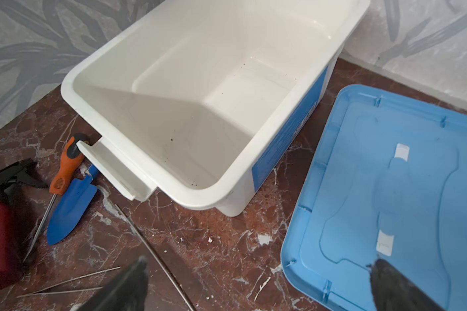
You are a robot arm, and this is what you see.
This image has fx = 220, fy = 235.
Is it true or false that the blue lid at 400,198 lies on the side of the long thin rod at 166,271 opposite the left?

true

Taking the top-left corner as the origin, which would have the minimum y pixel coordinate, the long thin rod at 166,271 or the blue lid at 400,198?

the blue lid

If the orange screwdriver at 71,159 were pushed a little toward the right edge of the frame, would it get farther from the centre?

no

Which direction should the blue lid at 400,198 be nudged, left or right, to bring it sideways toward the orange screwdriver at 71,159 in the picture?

left

